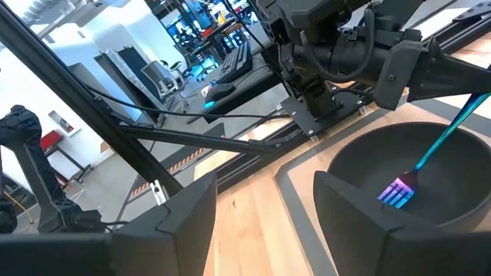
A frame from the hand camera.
how far forward must the claw go to be level with the bowl at x=360, y=165
Measure in cm.
Answer:
19.3 cm
Which way is the bowl at x=360, y=165, left or right of the gripper jaws?
Answer:
Right
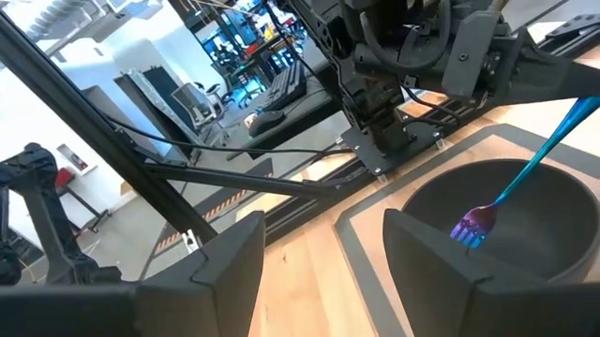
how far forward must the claw go to be level with the blue fork at x=530, y=164
Measure in cm.
Answer:
14.8 cm
Which way is the blue fork at x=530, y=164, left or right of the gripper jaws?
Answer:
Right
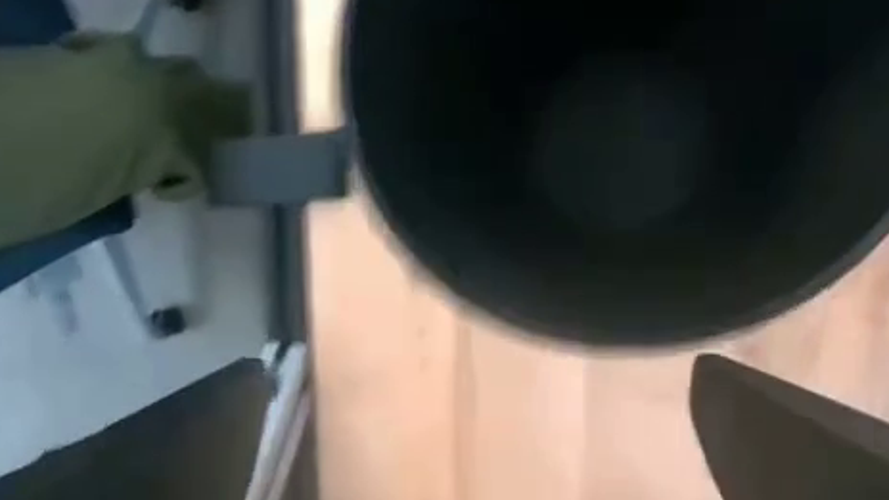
how far forward must the claw go to be level with the cup at x=660, y=119
Measure in cm.
Answer:
10.6 cm
Which way is the cup at x=660, y=119, left or right of the gripper jaws?
Answer:
Right
